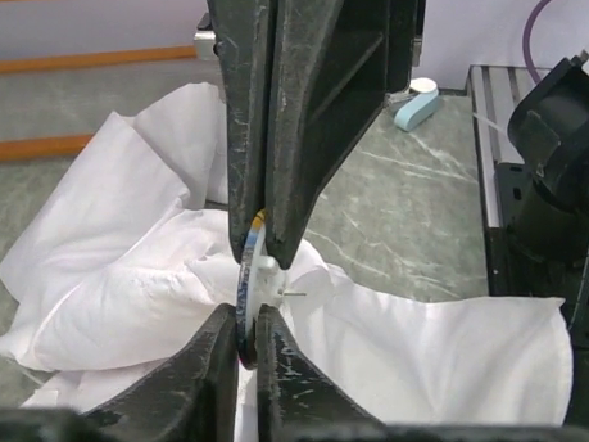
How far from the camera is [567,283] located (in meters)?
0.426

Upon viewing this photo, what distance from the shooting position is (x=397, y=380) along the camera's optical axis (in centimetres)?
36.8

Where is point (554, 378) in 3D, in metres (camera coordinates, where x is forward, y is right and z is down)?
(0.337, 0.158, 0.096)

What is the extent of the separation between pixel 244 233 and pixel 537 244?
35.5cm

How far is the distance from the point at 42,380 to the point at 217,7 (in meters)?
0.333

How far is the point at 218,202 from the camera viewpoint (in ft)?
1.687

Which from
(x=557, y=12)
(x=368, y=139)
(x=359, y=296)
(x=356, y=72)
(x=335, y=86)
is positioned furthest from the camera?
(x=557, y=12)

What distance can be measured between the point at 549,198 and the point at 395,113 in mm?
219

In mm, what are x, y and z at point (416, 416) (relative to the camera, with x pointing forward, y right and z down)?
(349, 77, 124)

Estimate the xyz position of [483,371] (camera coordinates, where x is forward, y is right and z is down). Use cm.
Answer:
(36.2, 12.3, 9.9)

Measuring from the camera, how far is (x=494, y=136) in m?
0.583

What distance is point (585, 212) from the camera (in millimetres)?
386

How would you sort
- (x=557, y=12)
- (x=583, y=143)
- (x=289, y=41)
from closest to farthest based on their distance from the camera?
(x=289, y=41), (x=583, y=143), (x=557, y=12)

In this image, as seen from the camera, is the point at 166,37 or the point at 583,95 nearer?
the point at 583,95

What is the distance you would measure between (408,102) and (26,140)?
1.332ft

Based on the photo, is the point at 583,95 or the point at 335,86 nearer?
the point at 335,86

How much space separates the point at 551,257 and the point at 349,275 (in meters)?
0.156

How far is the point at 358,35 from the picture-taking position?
168mm

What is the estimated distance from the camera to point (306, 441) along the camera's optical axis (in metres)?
0.033

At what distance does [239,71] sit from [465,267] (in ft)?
1.180

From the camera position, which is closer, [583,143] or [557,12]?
[583,143]

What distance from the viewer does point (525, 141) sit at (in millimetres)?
391

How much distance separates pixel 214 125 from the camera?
0.522 meters
